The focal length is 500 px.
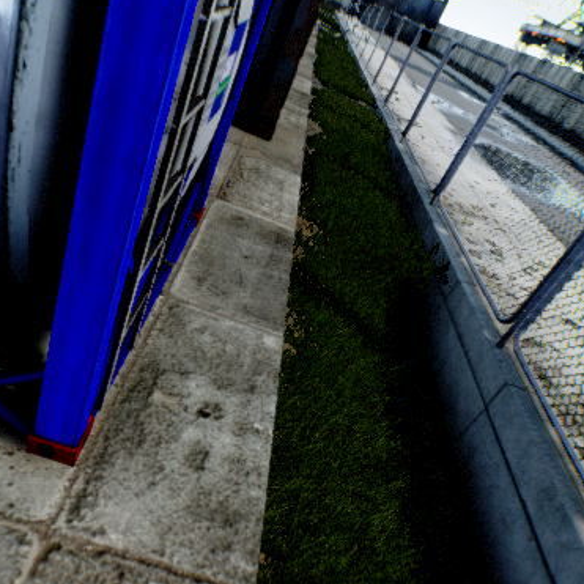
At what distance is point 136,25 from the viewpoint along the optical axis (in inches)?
52.5

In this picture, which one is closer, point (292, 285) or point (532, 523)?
point (532, 523)

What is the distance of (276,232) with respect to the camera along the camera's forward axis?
205 inches

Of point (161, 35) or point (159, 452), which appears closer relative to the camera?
point (161, 35)

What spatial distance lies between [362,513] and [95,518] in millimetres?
1988

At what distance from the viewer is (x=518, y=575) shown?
142 inches

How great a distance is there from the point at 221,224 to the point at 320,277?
134 cm

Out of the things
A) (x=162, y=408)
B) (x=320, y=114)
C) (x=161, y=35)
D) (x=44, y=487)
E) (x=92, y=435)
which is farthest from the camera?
(x=320, y=114)

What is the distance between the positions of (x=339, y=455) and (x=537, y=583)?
153cm

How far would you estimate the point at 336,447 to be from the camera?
3968mm

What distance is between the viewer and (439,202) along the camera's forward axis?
7955mm

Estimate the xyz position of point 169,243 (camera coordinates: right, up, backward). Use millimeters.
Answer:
(-933, 361, -3737)

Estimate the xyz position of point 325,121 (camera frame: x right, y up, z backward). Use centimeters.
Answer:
(63, 344, -1042)

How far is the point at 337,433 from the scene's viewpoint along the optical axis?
4055mm

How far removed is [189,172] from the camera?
2674 mm

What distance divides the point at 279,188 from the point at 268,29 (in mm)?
2420

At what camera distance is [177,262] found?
402cm

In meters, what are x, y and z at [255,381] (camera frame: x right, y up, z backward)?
(-0.25, -0.59, -3.24)

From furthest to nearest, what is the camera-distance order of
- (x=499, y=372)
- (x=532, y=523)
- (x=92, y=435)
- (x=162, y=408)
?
(x=499, y=372), (x=532, y=523), (x=162, y=408), (x=92, y=435)

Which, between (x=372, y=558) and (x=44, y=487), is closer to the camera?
(x=44, y=487)

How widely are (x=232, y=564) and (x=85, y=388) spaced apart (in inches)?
40.4

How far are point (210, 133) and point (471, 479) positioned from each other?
3.64m

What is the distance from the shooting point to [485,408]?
15.4 ft
